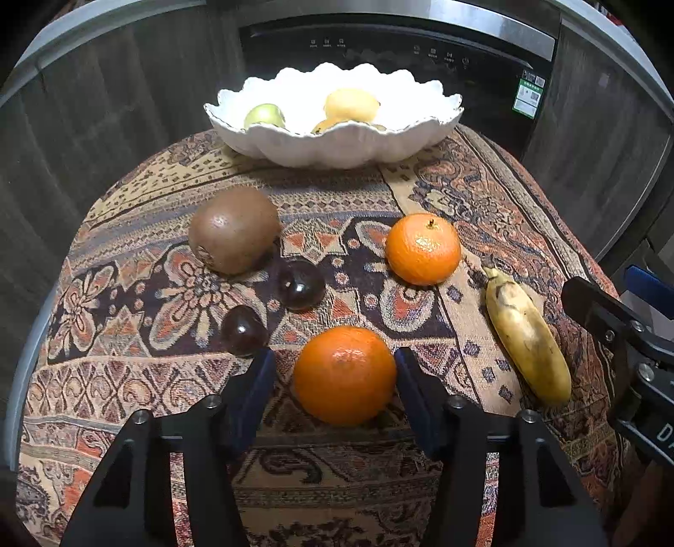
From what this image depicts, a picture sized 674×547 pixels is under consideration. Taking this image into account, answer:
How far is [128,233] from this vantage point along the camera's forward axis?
0.201 metres

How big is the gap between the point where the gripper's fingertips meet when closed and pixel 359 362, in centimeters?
3.2

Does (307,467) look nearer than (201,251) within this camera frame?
Yes

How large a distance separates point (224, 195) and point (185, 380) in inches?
4.61

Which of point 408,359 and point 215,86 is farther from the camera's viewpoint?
point 215,86

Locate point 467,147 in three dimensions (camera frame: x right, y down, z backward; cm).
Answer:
(17.3, -17.9, -26.7)

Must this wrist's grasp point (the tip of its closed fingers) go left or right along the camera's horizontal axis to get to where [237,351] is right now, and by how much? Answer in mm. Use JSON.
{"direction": "left", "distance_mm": 50}

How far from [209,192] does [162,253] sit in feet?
0.267

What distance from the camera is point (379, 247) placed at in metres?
0.178

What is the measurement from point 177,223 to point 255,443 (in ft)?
0.642

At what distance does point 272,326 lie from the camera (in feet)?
0.483

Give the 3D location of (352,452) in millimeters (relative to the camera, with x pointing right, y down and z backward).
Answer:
(9, 81, -107)

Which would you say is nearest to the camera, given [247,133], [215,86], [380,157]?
[247,133]

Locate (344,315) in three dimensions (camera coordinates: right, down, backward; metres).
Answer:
(0.007, 0.017, -0.150)

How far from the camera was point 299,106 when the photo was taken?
0.294m

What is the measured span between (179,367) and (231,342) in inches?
1.78

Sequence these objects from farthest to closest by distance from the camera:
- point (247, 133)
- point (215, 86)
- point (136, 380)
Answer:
point (215, 86) → point (247, 133) → point (136, 380)

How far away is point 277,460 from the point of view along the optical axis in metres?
0.105

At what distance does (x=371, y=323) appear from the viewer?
5.80 inches

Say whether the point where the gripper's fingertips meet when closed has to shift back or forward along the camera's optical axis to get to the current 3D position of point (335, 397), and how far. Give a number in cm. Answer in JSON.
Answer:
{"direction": "back", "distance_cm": 3.3}

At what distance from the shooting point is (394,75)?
0.913 ft

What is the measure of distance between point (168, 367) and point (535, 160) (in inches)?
23.56

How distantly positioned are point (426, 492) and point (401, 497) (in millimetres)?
13

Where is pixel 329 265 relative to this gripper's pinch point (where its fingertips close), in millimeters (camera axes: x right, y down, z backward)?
(-2, -48, -40)

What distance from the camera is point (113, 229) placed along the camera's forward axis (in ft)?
0.677

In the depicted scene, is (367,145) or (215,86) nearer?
(367,145)

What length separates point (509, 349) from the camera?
12.1 cm
